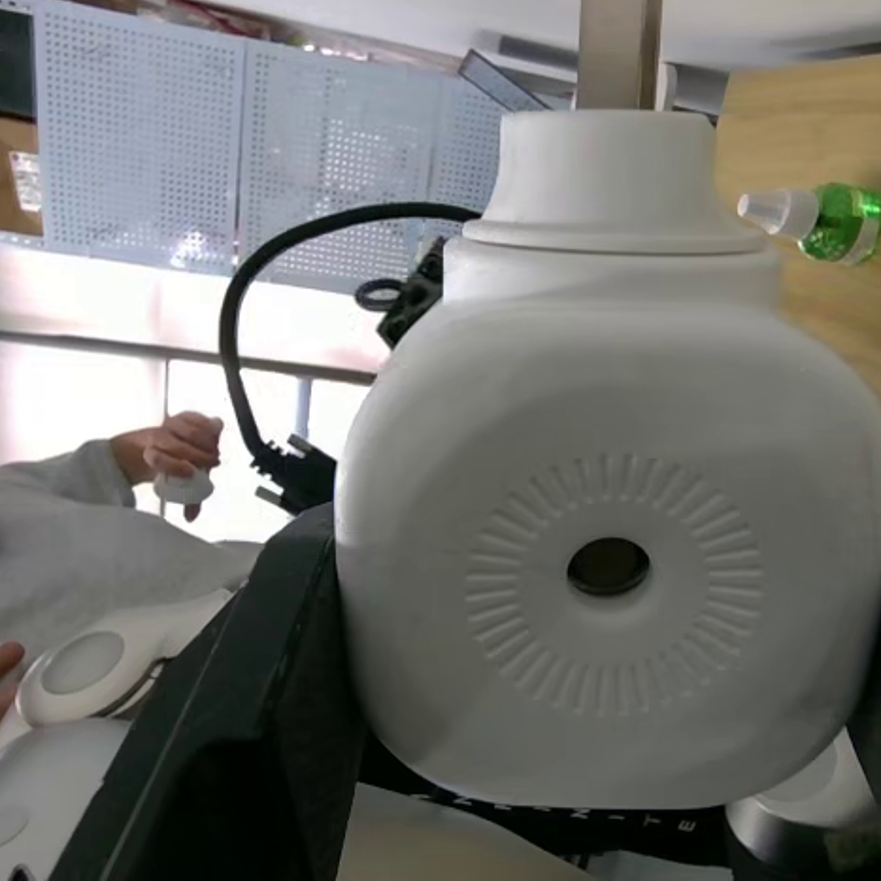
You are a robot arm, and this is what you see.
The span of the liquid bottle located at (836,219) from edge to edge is 3 centimetres.
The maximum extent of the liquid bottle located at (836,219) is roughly 8 centimetres.
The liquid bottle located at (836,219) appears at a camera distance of 41 centimetres.
